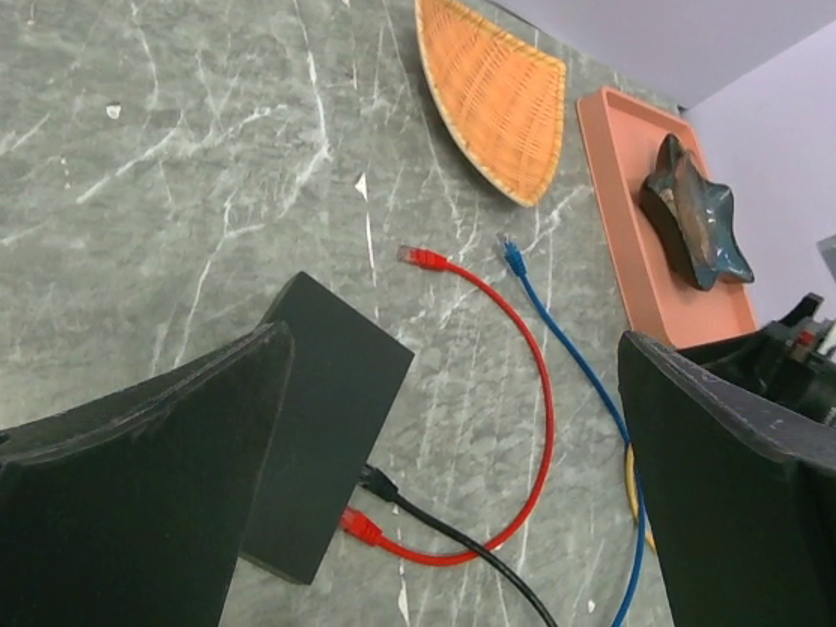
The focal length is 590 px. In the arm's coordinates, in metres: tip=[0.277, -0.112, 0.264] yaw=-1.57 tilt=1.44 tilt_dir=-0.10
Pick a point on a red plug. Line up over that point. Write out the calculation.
Red plug: pixel (354, 522)
Spot straight below the gripper: (174, 477)
Error right in the picture ≈ 0.104 m
Error up in the picture ≈ -0.015 m
Picture right, in the arm's axes = (cos(yaw), sin(yaw)) = (cos(-1.57), sin(-1.57)) = (0.001, -1.000)
Picture up, in the arm's axes = (-sin(yaw), cos(yaw)) = (1.000, 0.001)
Move = error right * picture right + error up * picture up = 0.104 * (0.001, -1.000) + (-0.015) * (1.000, 0.001) = (-0.015, -0.104) m
Goal = tip + move = (0.277, -0.112) + (-0.015, -0.104) = (0.262, -0.216) m
Distance to move = sqrt((-0.015)^2 + (-0.104)^2) = 0.105 m
Lined up before moving (within 0.02 m)? 0.105 >= 0.02, so no
